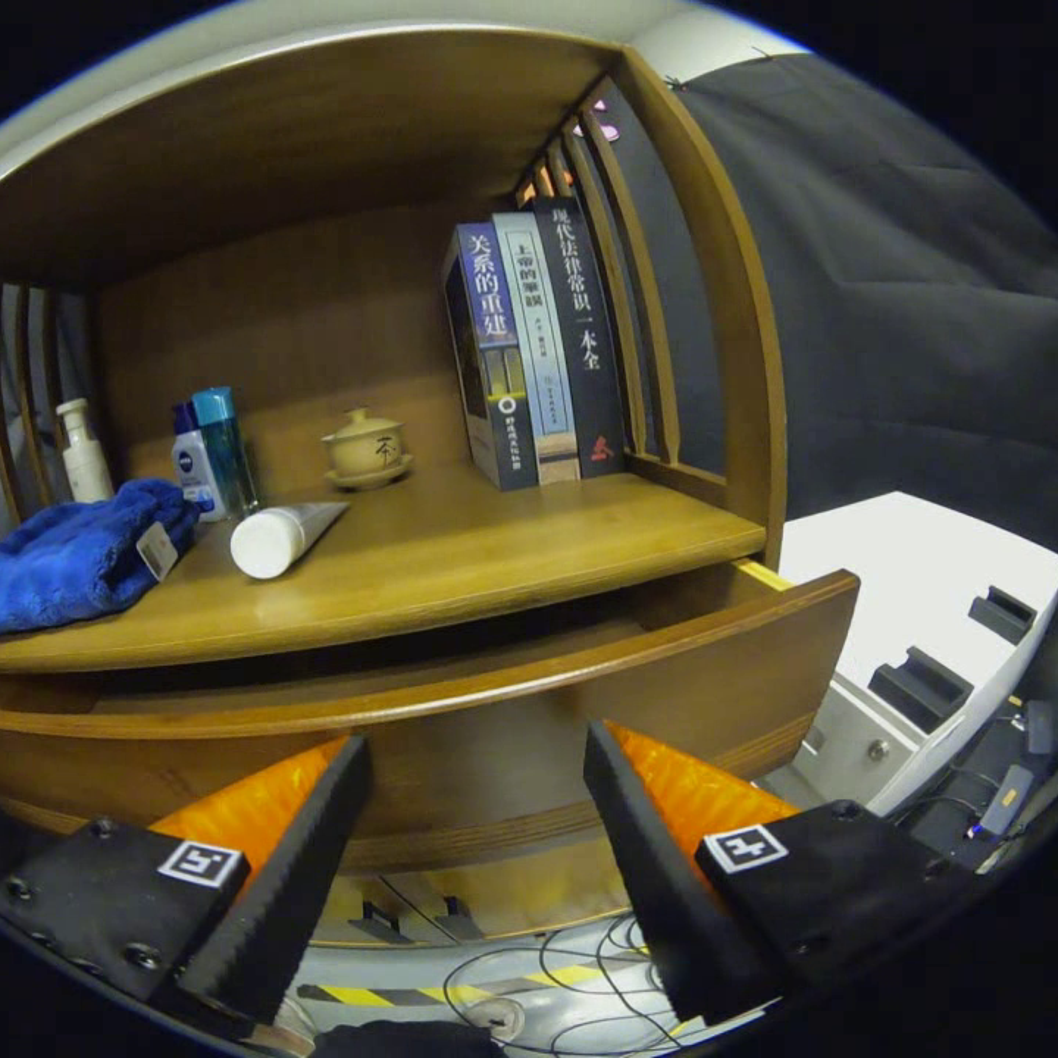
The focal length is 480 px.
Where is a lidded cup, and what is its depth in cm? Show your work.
Location: (366, 445)
Edges: (327, 451), (404, 439)
Apparent size = √((404 − 327)² + (451 − 439)²) = 78 px
Real size ≈ 7.6 cm
Depth = focal length × real size ÷ apparent size = 480 × 7.6 ÷ 78 = 46.8 cm
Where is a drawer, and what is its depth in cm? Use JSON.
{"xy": [426, 720], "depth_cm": 13.2}
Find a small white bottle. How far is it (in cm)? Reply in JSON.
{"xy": [83, 453], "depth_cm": 37.8}
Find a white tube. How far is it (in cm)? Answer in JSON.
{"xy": [282, 535], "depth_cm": 25.3}
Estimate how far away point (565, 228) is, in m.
0.29
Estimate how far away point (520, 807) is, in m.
0.15
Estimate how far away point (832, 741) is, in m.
0.25
